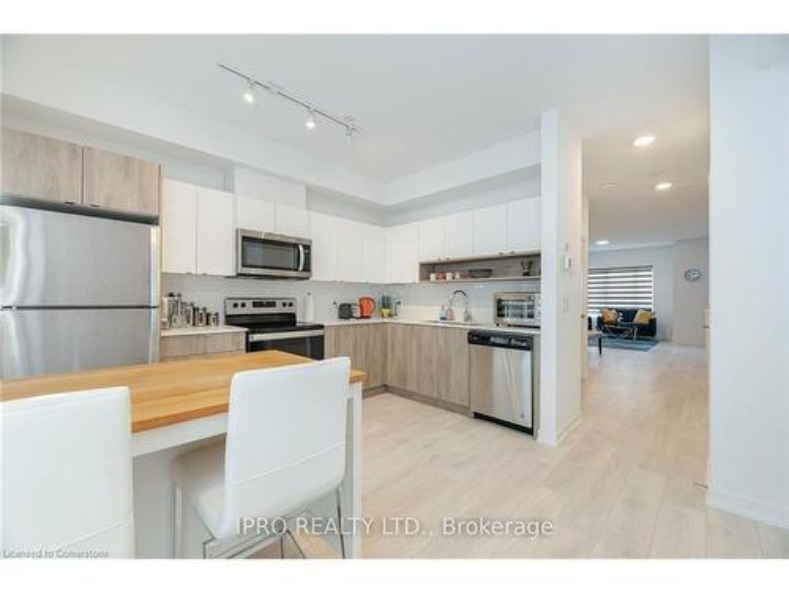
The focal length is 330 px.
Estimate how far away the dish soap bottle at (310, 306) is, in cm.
383.0
